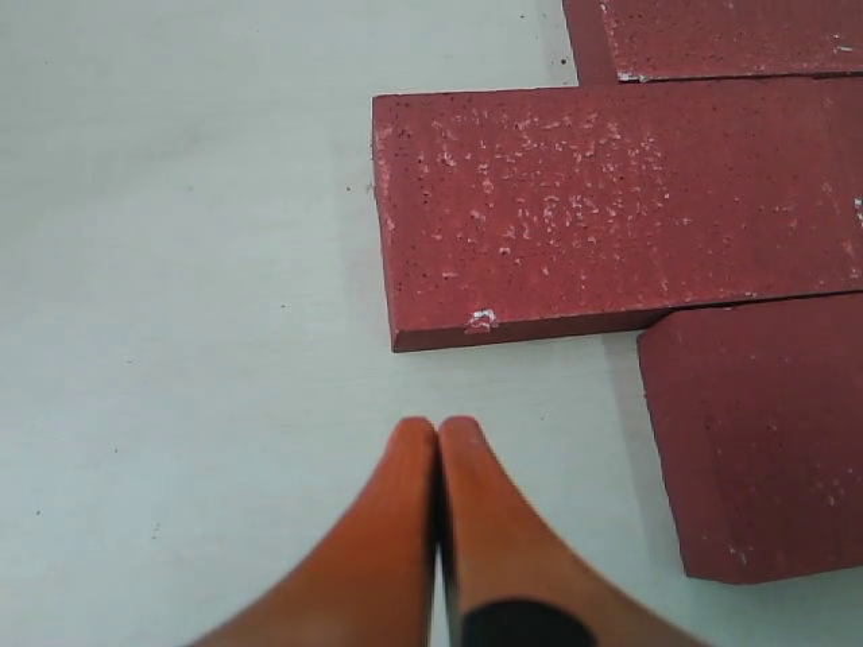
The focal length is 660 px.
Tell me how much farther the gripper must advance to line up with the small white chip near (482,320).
173 mm.
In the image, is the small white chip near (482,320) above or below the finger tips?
Above.
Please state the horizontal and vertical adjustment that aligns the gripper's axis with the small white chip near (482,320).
Right: 22 mm; down: 44 mm.
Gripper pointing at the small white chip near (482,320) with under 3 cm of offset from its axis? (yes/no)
No.
